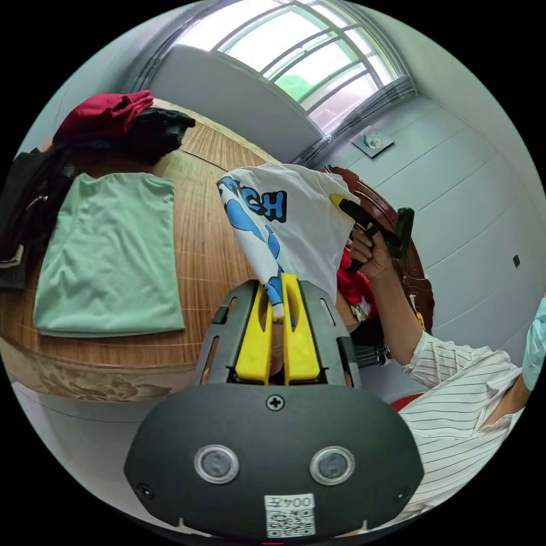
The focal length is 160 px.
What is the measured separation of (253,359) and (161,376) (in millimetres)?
311

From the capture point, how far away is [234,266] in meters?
0.497

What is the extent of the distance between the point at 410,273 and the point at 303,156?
248.5cm

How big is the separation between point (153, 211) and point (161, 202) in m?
0.046

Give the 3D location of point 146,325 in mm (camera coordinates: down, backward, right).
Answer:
(90, -244, -247)

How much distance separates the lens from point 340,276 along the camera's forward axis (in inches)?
37.16

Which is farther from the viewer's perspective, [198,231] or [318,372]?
[198,231]

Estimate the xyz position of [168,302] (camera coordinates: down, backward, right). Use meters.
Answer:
(0.052, -0.300, -0.228)

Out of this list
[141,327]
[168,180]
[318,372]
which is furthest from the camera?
[168,180]

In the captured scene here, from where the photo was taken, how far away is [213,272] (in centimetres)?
43.4

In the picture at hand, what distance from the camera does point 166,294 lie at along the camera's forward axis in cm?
30.5

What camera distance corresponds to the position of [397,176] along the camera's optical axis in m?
1.564

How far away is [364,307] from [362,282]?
19.9 cm

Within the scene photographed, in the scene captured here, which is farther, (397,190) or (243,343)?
(397,190)

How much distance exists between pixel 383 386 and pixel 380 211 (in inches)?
86.40

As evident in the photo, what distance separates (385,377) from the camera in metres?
1.411

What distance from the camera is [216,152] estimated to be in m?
0.778

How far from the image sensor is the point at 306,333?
78 millimetres

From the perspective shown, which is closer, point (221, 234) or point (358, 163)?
point (221, 234)

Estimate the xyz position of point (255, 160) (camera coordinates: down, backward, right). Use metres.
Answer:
(-0.996, -1.147, -0.165)

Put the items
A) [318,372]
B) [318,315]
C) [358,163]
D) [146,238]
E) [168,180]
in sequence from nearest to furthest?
[318,372] → [318,315] → [146,238] → [168,180] → [358,163]

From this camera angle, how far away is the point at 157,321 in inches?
10.37

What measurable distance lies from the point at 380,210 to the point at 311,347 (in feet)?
7.632
